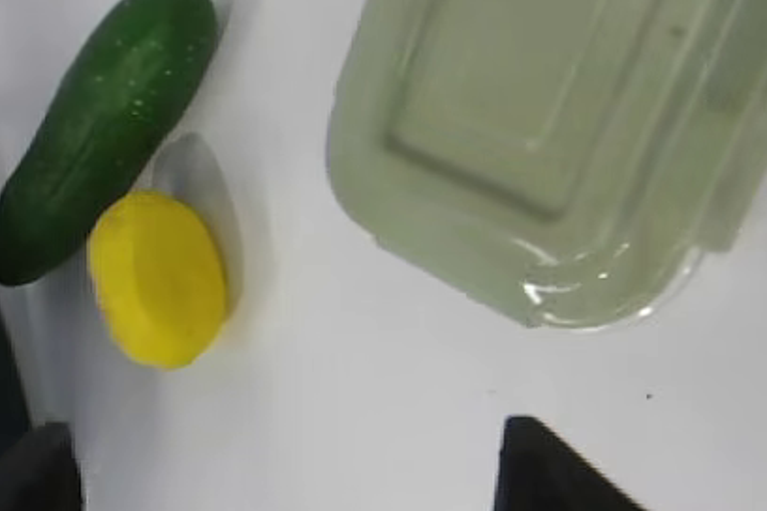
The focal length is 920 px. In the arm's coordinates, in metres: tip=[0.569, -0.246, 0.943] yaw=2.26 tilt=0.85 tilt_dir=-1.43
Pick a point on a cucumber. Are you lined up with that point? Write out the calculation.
Cucumber: at (102, 126)
Going straight down, the gripper lands at: (700, 376)
Gap right in the image ≈ -0.202 m
Gap up in the image ≈ 0.081 m
Image right, in the arm's axes = (cos(yaw), sin(yaw)) = (cos(2.26), sin(2.26)) = (-0.636, 0.772)
Image up, in the arm's axes = (-sin(yaw), cos(yaw)) = (-0.772, -0.636)
Move = gap right * image right + gap up * image up = -0.202 * (-0.636, 0.772) + 0.081 * (-0.772, -0.636) = (0.066, -0.207) m
New position = tip + move = (0.569, -0.246) + (0.066, -0.207) = (0.635, -0.453) m
Length of the move = sqrt(0.066^2 + (-0.207)^2) = 0.217 m
Lined up (within 0.02 m)? 0.217 >= 0.02, so no
